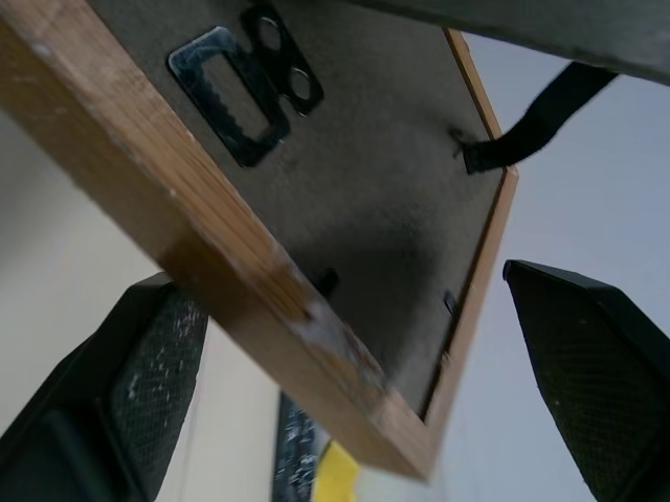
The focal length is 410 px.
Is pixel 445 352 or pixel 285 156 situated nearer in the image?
pixel 285 156

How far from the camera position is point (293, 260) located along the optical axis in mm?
87

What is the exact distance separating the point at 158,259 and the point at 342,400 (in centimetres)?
4.7

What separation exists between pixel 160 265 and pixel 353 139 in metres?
0.062

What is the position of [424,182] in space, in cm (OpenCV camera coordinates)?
(3.3, -2.4, 14.5)

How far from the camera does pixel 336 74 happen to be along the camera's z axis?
114 mm

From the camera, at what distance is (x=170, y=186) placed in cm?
6.8

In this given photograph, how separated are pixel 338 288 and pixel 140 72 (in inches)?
2.22

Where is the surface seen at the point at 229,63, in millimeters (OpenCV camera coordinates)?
(-21, -39, 86)

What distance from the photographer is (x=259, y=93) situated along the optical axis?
9.1 cm

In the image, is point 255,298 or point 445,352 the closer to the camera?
point 255,298

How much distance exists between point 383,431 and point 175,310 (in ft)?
0.172

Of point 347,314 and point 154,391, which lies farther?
point 347,314

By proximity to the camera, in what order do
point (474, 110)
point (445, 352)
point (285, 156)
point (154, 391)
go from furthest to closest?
1. point (474, 110)
2. point (445, 352)
3. point (285, 156)
4. point (154, 391)

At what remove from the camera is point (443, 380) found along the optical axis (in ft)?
0.398

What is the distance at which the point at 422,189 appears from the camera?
0.467 ft

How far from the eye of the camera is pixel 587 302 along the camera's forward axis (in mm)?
71

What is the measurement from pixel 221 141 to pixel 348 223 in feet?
0.127

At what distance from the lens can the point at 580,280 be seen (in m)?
0.079

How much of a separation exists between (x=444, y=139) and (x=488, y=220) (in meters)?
0.047

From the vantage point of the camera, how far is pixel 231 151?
0.082 meters

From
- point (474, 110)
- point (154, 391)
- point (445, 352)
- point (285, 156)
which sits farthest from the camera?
point (474, 110)

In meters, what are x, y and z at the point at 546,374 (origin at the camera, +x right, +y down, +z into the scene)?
(0.045, 0.025, 0.084)
